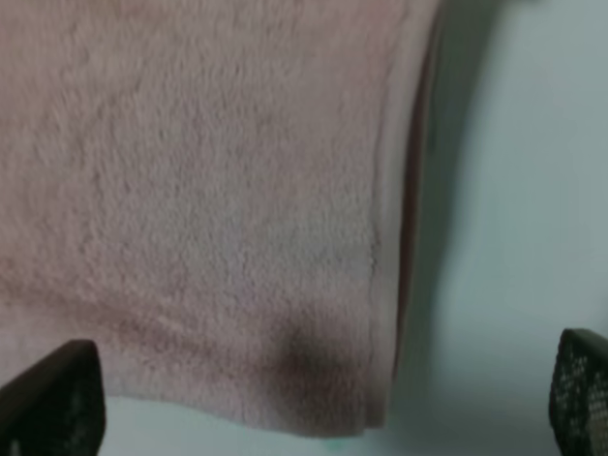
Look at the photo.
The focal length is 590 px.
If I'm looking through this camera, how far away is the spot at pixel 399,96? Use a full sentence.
The spot at pixel 399,96 is at a depth of 6.3 inches.
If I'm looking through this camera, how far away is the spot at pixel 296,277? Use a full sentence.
The spot at pixel 296,277 is at a depth of 7.0 inches.
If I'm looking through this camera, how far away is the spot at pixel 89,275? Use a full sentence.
The spot at pixel 89,275 is at a depth of 7.2 inches.
